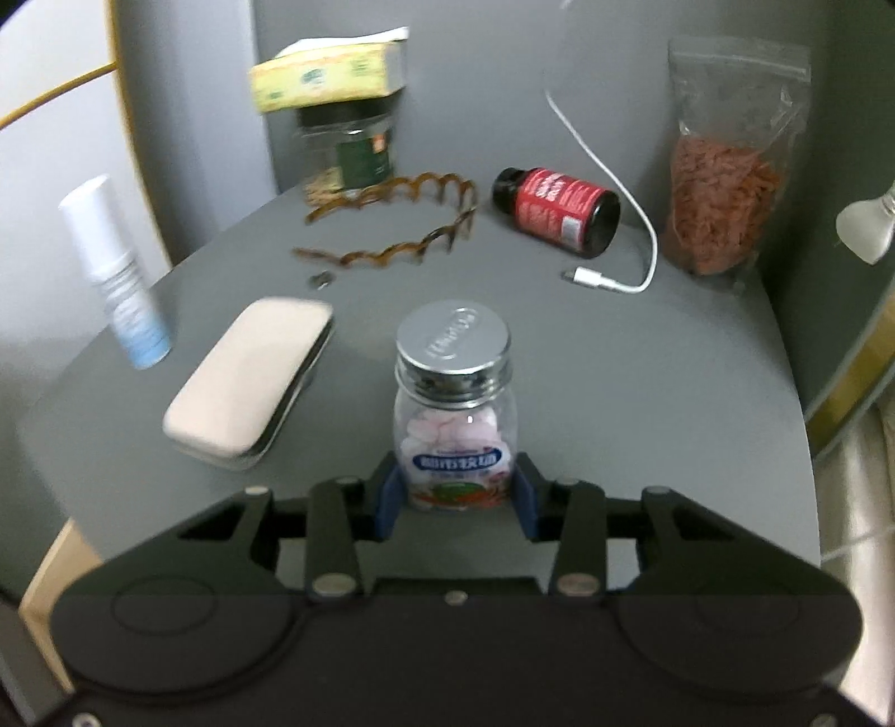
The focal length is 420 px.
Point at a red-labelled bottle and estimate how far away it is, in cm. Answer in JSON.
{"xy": [557, 212], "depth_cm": 28.8}
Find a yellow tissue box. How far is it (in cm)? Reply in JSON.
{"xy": [326, 76], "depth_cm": 27.8}
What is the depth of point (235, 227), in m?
0.353
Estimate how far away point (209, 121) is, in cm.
39.6
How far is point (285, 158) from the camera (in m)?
0.470
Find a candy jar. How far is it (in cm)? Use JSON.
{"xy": [453, 412], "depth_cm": 10.7}
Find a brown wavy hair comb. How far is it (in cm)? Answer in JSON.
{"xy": [402, 223], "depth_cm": 33.6}
